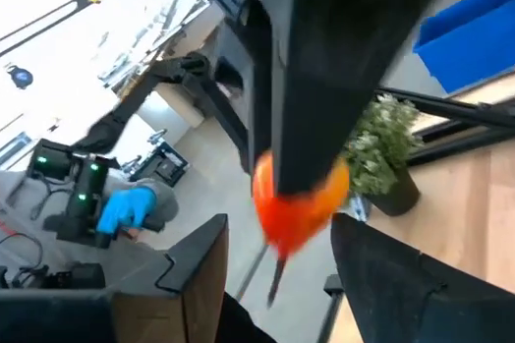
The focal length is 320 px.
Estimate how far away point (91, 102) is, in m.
4.65
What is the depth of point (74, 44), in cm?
434.7
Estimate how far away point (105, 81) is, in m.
5.03
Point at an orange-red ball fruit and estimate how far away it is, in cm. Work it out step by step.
Location: (302, 209)
Edges: (255, 203), (335, 210)
Span in the image = sqrt((335 - 255)^2 + (210 - 203)^2) = 80 px
Real span: about 2.9 cm
Distance from the camera = focal length * real span / span in the image = 320 * 2.9 / 80 = 11.6 cm
